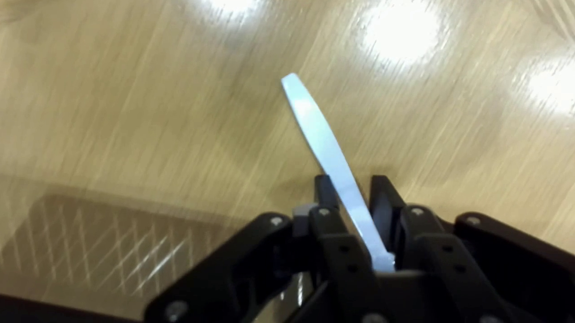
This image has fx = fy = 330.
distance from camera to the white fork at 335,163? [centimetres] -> 17.1 centimetres
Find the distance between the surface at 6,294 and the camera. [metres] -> 0.193 metres
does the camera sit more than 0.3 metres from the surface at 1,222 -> no
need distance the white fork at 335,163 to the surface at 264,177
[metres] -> 0.038 metres
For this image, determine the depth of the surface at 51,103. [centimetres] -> 17.5 centimetres
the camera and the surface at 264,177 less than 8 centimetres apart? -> no
